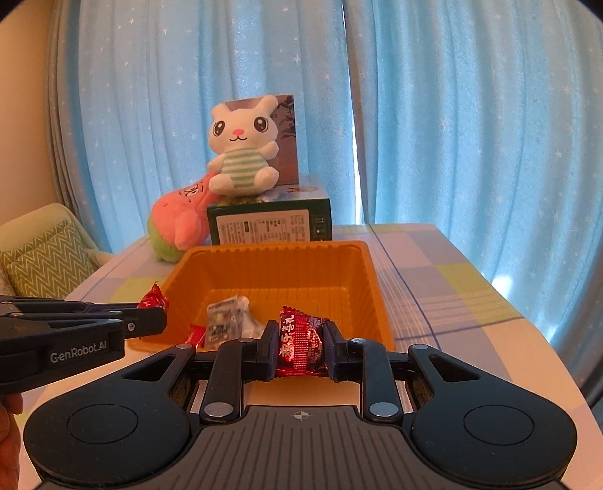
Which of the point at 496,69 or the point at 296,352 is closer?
the point at 296,352

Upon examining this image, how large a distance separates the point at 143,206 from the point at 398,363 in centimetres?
118.4

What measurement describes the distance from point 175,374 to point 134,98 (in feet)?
3.722

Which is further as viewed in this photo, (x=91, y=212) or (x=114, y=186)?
(x=91, y=212)

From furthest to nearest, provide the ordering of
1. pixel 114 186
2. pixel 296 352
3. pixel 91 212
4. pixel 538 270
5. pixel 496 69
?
pixel 91 212, pixel 114 186, pixel 538 270, pixel 496 69, pixel 296 352

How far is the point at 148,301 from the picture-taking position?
0.584ft

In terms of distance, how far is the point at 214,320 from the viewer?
0.316 metres

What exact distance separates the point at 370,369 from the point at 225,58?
35.40 inches

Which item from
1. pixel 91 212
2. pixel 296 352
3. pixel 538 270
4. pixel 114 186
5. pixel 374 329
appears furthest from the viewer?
pixel 91 212

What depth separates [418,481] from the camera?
35mm

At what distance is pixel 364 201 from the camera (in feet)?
2.295

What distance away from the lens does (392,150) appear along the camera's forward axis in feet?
2.259

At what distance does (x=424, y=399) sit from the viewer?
0.064 metres

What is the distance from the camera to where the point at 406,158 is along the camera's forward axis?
68.5 cm

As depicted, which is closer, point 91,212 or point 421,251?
point 421,251

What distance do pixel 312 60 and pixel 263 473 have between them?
73.1cm

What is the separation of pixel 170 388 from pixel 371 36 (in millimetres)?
745

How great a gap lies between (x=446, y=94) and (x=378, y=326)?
0.607 m

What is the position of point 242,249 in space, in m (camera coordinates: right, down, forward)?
(-0.085, -0.017, 0.415)

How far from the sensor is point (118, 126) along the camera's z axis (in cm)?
89.4

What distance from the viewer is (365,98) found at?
57.5 cm

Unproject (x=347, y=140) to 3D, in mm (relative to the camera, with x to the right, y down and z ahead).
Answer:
(115, -291, 631)

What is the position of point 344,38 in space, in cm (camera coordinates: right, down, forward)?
(10.7, -53.8, 51.9)
